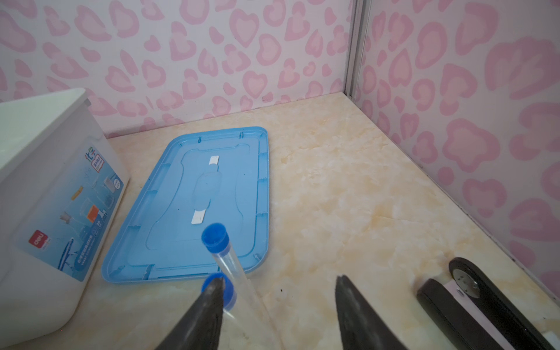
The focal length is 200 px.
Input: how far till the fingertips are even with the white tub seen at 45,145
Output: 7.0 inches
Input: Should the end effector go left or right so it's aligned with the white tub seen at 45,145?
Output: left
